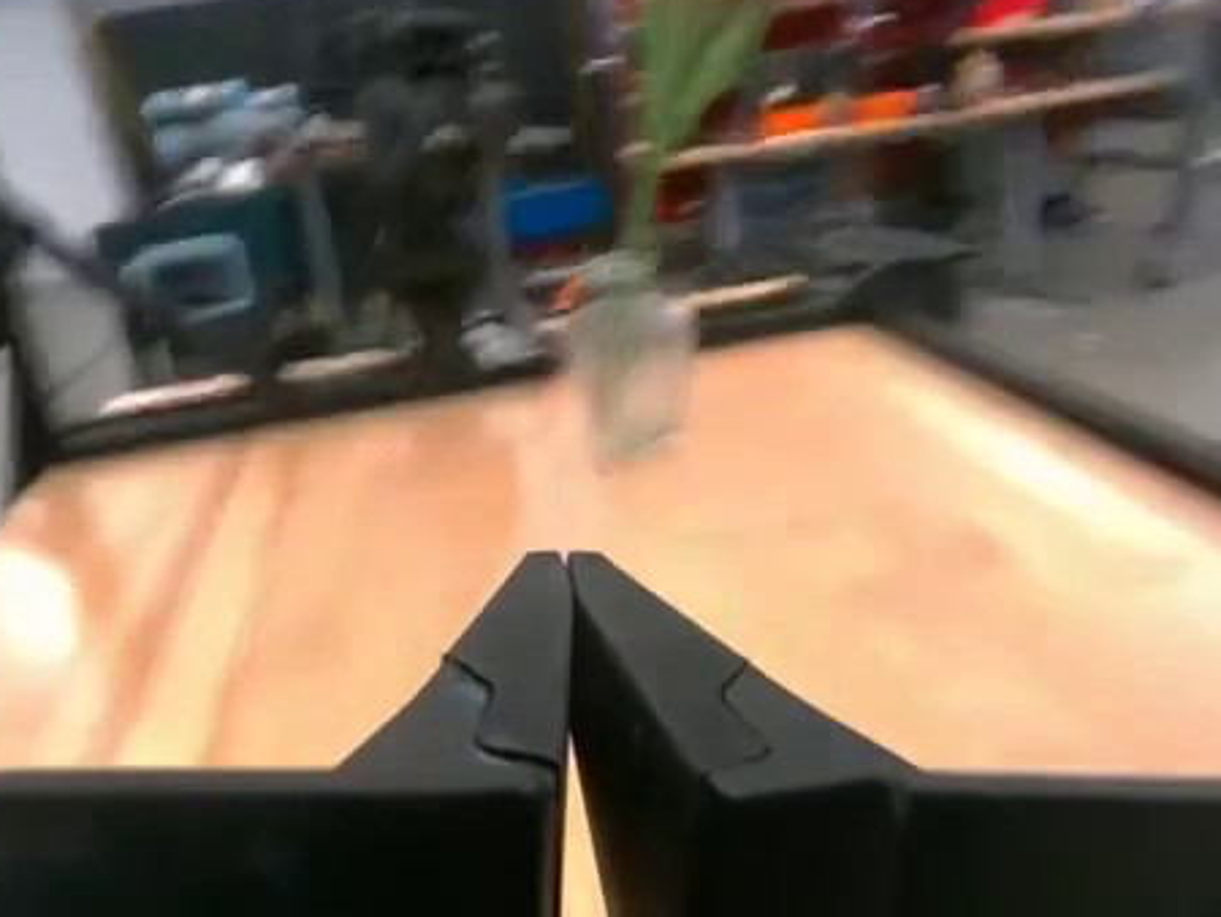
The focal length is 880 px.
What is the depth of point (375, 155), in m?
0.55
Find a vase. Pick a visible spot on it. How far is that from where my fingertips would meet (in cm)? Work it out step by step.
Where the fingertips would meet: at (572, 584), depth: about 10.9 cm
Vase: at (630, 329), depth: about 56.8 cm
Ahead = object depth - fingertip depth = 56.8 - 10.9 = 45.9 cm
Right of the fingertips: about 8.3 cm
Down from the fingertips: about -8.7 cm
Total distance = sqrt(ahead^2 + right^2 + down^2) = sqrt(45.9^2 + 8.3^2 + (-8.7)^2) = 47.4 cm
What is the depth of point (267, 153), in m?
2.84
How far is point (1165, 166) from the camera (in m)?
3.28
